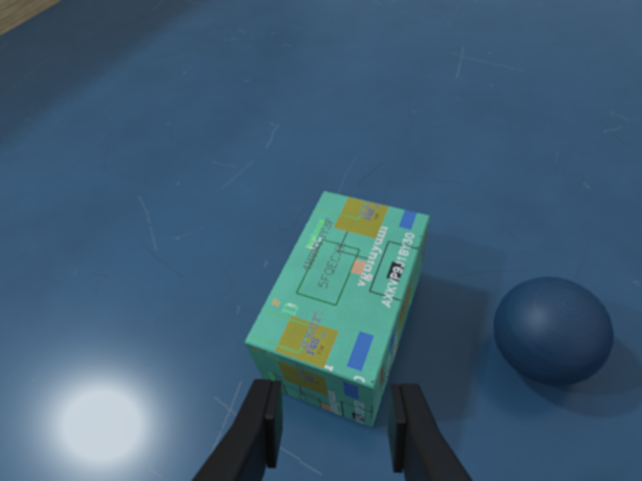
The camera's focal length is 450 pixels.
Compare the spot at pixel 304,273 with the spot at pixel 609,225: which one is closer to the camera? spot at pixel 304,273
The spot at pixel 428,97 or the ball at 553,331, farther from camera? spot at pixel 428,97
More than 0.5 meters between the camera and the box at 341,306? no
